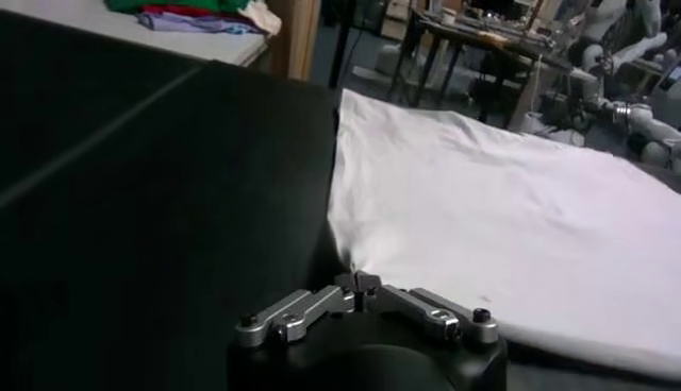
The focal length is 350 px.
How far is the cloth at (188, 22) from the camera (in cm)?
73.4
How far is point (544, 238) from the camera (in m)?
0.37
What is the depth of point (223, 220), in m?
0.30
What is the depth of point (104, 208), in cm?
27.7
